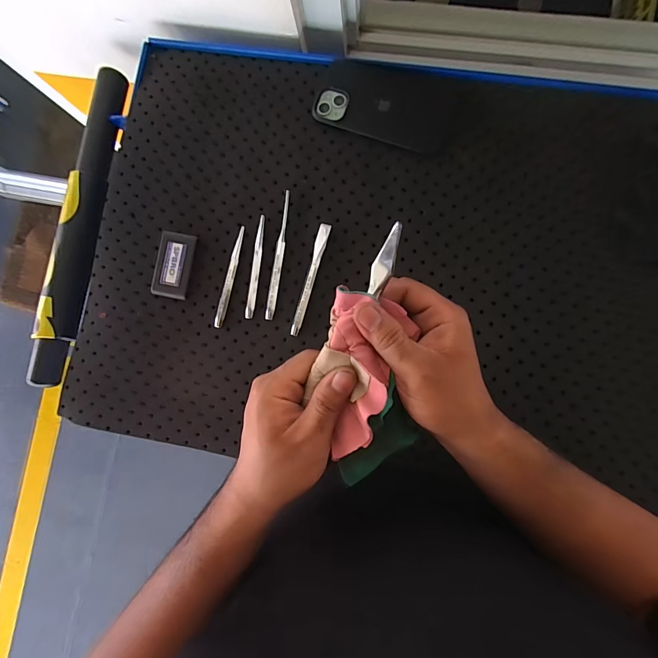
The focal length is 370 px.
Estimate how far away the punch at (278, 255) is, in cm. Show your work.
Opposite edges: (289, 190), (267, 320)
Physical span parallel to the image plane ≈ 15.1 cm
Apparent span = √((289 − 267)² + (320 − 190)²) = 132 px
Depth = focal length × physical span ÷ apparent span = 370 × 15.1 ÷ 132 = 42.3 cm
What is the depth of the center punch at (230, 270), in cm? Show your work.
Opposite edges: (243, 226), (217, 328)
Physical span parallel to the image plane ≈ 12.1 cm
Apparent span = √((243 − 217)² + (328 − 226)²) = 105 px
Depth = focal length × physical span ÷ apparent span = 370 × 12.1 ÷ 105 = 42.6 cm
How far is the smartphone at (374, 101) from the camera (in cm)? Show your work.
Opposite edges: (321, 90), (448, 126)
Physical span parallel to the image plane ≈ 14.9 cm
Apparent span = √((448 − 321)² + (126 − 90)²) = 132 px
Depth = focal length × physical span ÷ apparent span = 370 × 14.9 ÷ 132 = 41.8 cm
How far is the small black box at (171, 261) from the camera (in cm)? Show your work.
Opposite edges: (180, 233), (166, 297)
Physical span parallel to the image plane ≈ 7.5 cm
Apparent span = √((180 − 166)² + (297 − 233)²) = 66 px
Depth = focal length × physical span ÷ apparent span = 370 × 7.5 ÷ 66 = 42.0 cm
